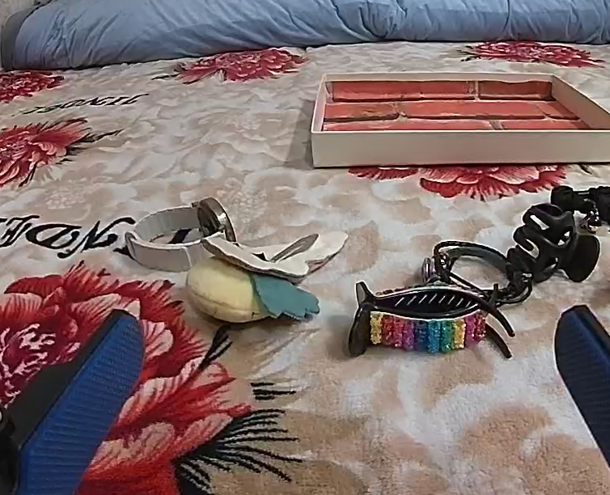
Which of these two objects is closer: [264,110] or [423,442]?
[423,442]

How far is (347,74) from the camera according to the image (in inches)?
25.39

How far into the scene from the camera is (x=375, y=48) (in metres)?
0.971

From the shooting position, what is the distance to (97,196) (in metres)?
0.447

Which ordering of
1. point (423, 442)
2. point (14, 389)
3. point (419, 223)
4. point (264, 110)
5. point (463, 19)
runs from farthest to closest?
1. point (463, 19)
2. point (264, 110)
3. point (419, 223)
4. point (14, 389)
5. point (423, 442)

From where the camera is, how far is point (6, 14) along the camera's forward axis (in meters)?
1.055

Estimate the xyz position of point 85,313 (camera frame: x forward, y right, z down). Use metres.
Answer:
(0.292, -0.137, 0.045)

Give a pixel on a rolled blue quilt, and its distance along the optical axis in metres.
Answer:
(379,7), 0.972 metres

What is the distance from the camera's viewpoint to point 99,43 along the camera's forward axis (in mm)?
1036

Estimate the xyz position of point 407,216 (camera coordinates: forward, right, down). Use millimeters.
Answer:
(379, 78, -23)

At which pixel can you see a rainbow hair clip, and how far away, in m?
(424, 328), 0.240 m

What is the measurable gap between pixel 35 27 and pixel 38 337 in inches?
43.78

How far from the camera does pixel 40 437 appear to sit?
0.073 meters

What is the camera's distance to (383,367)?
24.1 cm

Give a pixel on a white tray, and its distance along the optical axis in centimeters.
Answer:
[468, 149], 44.3 centimeters

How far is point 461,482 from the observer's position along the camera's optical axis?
17.3 centimetres

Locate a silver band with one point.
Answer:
(165, 235)

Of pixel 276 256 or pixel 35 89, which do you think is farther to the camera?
pixel 35 89

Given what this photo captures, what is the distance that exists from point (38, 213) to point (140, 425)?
0.975 ft

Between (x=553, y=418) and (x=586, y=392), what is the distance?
0.114m

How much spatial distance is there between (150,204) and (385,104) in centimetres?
33.8
